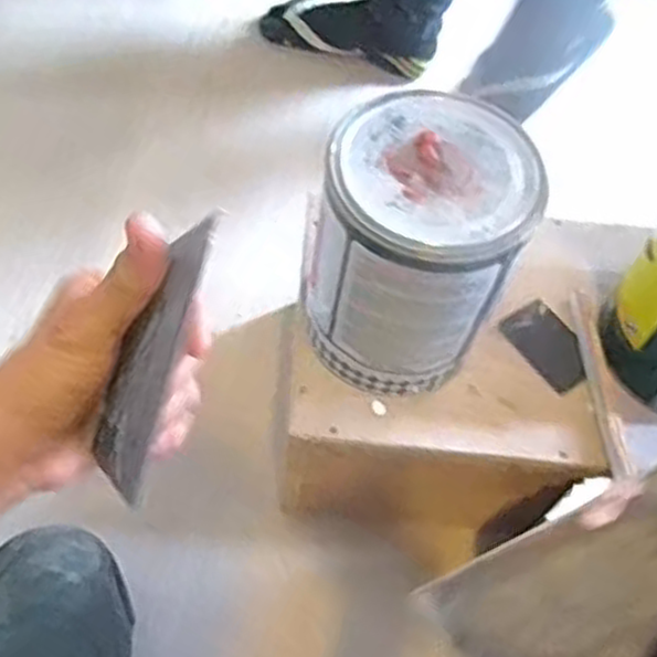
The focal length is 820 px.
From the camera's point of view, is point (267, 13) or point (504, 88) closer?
point (504, 88)

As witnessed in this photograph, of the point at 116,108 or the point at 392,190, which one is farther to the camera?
the point at 116,108

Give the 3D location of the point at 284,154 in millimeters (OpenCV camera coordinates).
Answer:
(-62, -242, 1161)

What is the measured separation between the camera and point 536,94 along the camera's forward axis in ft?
3.680

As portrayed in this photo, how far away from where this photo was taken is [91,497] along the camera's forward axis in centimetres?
90.1

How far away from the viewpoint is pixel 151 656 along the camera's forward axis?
0.770 m

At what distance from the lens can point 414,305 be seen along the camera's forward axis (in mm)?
629

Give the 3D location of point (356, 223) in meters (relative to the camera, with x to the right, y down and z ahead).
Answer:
(0.019, -0.074, 0.589)

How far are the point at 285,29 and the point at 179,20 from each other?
6.29 inches

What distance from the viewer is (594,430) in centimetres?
73.2

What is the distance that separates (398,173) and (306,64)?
689 mm

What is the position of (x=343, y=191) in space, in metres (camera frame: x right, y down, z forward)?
(0.010, -0.095, 0.586)

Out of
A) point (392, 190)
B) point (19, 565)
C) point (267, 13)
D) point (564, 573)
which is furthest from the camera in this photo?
point (267, 13)

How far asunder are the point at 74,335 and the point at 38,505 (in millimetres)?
617

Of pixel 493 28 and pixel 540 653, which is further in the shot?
pixel 493 28

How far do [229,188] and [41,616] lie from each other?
66.0cm

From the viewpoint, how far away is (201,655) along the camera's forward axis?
781 mm

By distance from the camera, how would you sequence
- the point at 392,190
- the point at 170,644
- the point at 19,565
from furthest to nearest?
the point at 170,644 > the point at 19,565 > the point at 392,190

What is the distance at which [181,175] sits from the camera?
114.1 centimetres

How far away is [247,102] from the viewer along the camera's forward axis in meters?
1.192

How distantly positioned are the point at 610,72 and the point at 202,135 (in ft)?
2.675

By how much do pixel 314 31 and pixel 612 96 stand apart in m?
0.635

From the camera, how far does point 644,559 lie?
0.267 m
